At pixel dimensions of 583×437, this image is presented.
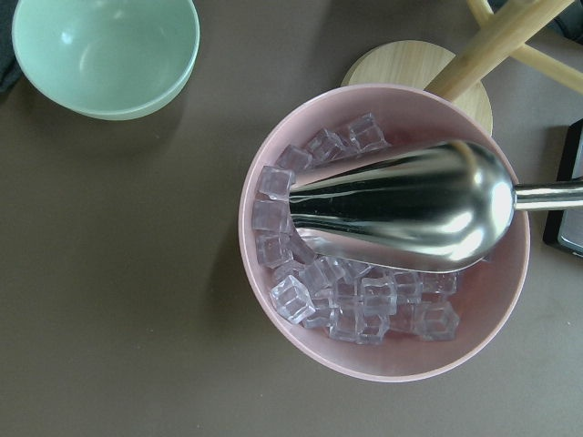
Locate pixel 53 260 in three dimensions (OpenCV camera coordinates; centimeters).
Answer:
(-19.2, 3.5, 33.8)

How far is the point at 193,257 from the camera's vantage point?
1.157ft

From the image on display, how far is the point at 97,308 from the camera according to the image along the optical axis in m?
0.337

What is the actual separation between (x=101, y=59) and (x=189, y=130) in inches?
3.72

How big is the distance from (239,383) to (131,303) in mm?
109

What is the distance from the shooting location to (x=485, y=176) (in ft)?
0.878

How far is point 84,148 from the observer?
354 mm

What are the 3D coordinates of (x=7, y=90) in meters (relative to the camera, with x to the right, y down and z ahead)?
(-0.240, -0.107, 0.353)

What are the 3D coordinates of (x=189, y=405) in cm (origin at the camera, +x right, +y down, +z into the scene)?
(-8.2, 15.0, 33.4)

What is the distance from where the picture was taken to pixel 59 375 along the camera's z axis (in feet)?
1.068

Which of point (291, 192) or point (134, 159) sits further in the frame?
point (134, 159)

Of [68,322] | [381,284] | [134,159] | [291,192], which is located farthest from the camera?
[134,159]

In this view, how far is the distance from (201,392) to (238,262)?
10.7 centimetres

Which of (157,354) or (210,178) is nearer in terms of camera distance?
(157,354)

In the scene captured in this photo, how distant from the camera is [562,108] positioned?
0.421 metres

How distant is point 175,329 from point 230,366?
0.177ft

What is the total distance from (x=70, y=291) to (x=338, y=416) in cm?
23.9

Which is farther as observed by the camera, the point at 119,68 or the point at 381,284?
the point at 119,68

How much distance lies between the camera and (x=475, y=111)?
0.396m

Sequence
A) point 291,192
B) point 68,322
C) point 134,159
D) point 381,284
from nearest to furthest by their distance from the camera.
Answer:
point 291,192, point 381,284, point 68,322, point 134,159

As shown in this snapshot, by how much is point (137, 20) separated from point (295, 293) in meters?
0.271

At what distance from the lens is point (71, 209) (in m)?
0.345

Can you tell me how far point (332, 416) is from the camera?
1.137 ft
